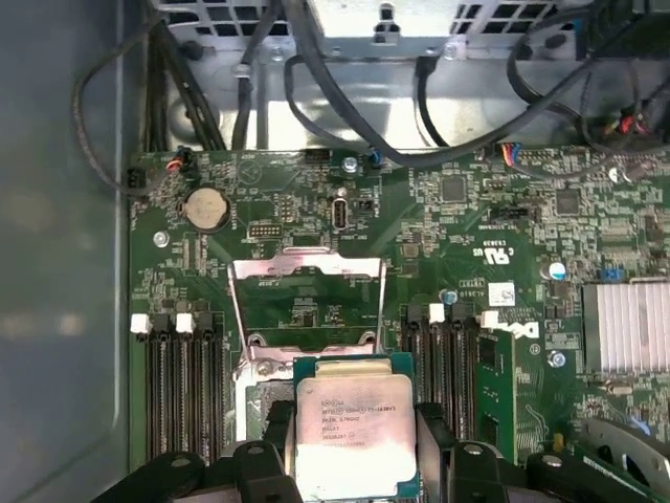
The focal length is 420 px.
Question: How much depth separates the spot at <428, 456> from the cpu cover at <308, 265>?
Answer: 75mm

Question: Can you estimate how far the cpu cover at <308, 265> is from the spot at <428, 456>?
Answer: 104mm

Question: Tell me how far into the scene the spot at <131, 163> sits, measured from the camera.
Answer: 206mm

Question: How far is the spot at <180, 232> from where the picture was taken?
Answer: 206mm

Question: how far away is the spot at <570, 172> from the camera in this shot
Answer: 209mm

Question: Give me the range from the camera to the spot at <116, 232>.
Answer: 199mm

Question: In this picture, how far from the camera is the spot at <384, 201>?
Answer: 208mm

